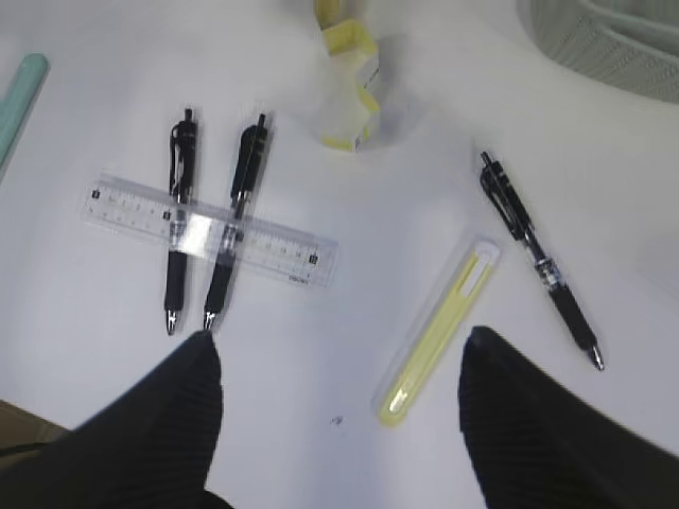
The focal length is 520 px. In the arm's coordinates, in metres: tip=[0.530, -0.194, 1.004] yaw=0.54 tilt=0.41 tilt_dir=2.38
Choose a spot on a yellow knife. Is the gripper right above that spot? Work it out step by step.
Yellow knife: at (439, 331)
Going straight down, the gripper lands at: (369, 262)
Error right in the picture ≈ 0.044 m
Error up in the picture ≈ -0.041 m
Picture right, in the arm's axes = (cos(yaw), sin(yaw)) = (cos(0.54), sin(0.54)) = (0.858, 0.514)
Picture up, in the arm's axes = (-sin(yaw), cos(yaw)) = (-0.514, 0.858)
Move = error right * picture right + error up * picture up = 0.044 * (0.858, 0.514) + (-0.041) * (-0.514, 0.858) = (0.059, -0.013) m
Target = tip + move = (0.530, -0.194) + (0.059, -0.013) = (0.589, -0.207) m
Distance to move = sqrt(0.059^2 + (-0.013)^2) = 0.060 m
Lined up (within 0.02 m)? 0.060 >= 0.02, so no
